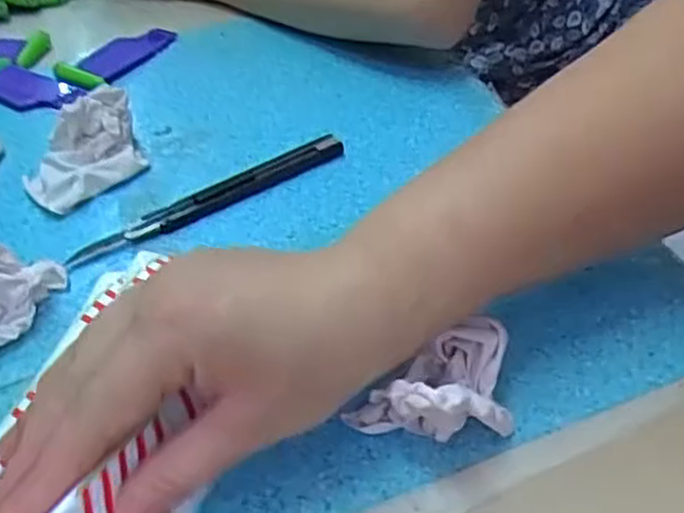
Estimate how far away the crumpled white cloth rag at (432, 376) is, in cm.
29.4
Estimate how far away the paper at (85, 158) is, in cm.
43.6
